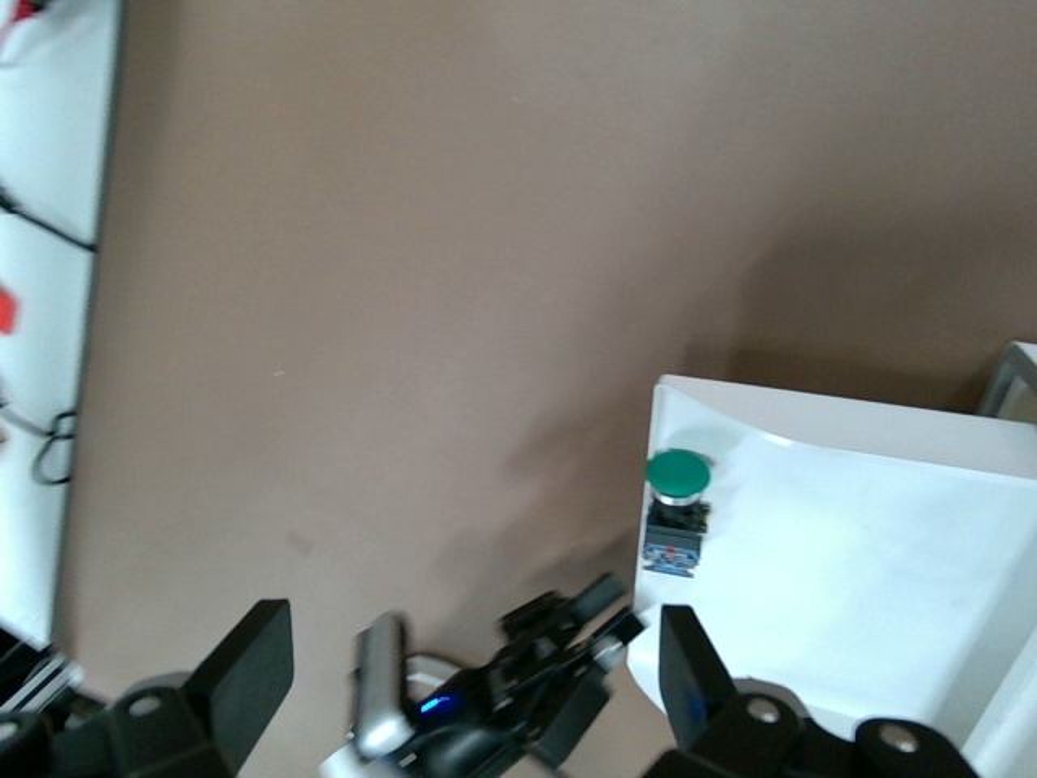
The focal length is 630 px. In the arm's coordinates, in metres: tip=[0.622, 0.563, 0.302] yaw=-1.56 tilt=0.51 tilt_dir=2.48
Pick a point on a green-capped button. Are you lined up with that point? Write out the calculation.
Green-capped button: pixel (678, 474)
Spot straight below the gripper: (649, 270)
Error right in the picture ≈ 0.039 m
Error up in the picture ≈ -0.095 m
Picture right, in the arm's axes = (cos(yaw), sin(yaw)) = (cos(-1.56), sin(-1.56)) = (0.011, -1.000)
Picture up, in the arm's axes = (-sin(yaw), cos(yaw)) = (1.000, 0.011)
Move = error right · picture right + error up · picture up = 0.039 · (0.011, -1.000) + (-0.095) · (1.000, 0.011) = (-0.095, -0.040) m
New position = tip + move = (0.622, 0.563) + (-0.095, -0.040) = (0.527, 0.523) m
Distance to move = √((-0.095)² + (-0.040)²) = 0.103 m
Lined up (within 0.02 m)? 0.103 ≥ 0.02, so no
